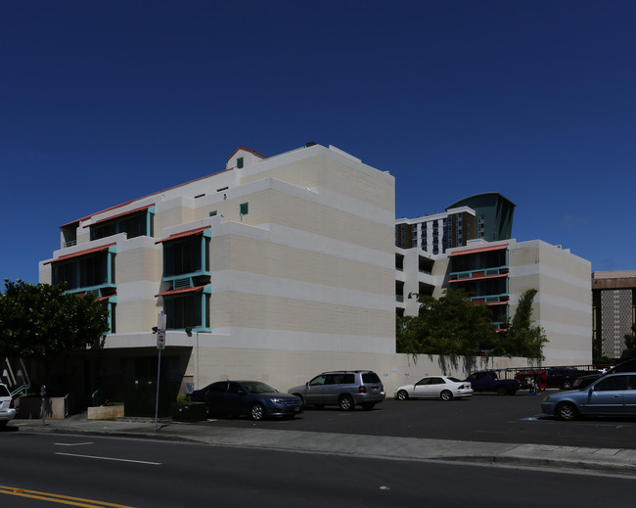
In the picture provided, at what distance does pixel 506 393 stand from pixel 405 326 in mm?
16295

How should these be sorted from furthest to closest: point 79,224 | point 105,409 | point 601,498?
point 79,224, point 105,409, point 601,498

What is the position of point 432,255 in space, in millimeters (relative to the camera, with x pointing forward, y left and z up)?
(70500, -12165, -207)

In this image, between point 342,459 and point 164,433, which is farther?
point 164,433

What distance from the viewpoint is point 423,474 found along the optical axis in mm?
13312

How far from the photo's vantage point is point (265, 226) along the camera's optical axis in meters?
37.0

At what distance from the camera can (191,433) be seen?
22016 mm

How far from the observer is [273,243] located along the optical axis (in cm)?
3697

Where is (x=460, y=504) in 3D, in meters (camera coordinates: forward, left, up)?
(10.02, -2.14, -3.77)

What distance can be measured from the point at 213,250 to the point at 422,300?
26.3m

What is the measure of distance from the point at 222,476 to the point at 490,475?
5.27m

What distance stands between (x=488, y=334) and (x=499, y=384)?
49.7 ft

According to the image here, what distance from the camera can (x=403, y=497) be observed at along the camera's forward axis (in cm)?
1062

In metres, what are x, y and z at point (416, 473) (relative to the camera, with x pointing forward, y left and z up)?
(13.45, -1.99, -4.43)

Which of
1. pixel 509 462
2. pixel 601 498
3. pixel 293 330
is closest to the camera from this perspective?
pixel 601 498

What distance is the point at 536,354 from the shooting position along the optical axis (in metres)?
61.8

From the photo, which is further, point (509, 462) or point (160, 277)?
point (160, 277)

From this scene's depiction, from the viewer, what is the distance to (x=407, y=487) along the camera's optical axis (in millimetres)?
11555

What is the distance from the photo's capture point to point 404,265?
222ft

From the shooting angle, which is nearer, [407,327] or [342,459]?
[342,459]

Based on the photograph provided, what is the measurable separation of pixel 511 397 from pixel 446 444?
911 inches

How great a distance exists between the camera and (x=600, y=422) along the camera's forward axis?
71.2ft

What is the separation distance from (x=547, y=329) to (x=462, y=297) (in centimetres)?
1474
